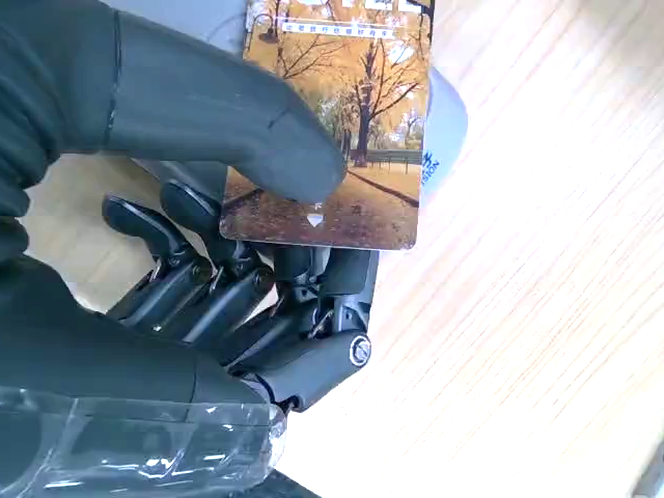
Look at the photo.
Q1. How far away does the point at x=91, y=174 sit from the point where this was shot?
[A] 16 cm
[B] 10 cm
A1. A

